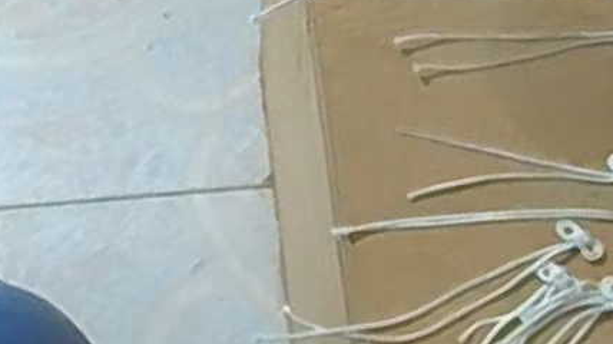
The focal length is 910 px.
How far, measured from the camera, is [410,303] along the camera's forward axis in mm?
403

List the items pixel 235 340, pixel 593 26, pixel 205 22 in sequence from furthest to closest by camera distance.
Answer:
pixel 205 22, pixel 235 340, pixel 593 26

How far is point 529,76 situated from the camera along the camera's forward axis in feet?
1.481

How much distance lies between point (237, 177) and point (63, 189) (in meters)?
0.162

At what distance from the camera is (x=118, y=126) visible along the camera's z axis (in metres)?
0.867

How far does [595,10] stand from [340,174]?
163 mm

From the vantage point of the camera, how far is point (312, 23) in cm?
45.7

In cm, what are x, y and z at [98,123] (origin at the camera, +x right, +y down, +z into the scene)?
(-20.1, -4.6, 86.7)

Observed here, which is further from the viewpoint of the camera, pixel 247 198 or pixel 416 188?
pixel 247 198

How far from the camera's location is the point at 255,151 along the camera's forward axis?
85.9 centimetres

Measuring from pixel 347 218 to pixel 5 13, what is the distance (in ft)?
2.050

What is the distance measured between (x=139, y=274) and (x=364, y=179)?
43.6 centimetres

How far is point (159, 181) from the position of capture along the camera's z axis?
84.9 cm

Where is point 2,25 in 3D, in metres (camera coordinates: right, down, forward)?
(-0.310, -0.149, 0.907)

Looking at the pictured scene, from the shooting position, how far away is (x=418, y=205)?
1.378 ft

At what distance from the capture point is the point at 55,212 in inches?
32.94

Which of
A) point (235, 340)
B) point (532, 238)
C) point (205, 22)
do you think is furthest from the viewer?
point (205, 22)

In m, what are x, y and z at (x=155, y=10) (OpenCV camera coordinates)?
(-0.155, -0.165, 0.919)

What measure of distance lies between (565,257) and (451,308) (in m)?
0.057

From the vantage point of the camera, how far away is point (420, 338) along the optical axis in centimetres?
39.7

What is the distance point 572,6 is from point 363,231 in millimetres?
168

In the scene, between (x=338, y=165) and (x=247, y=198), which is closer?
(x=338, y=165)
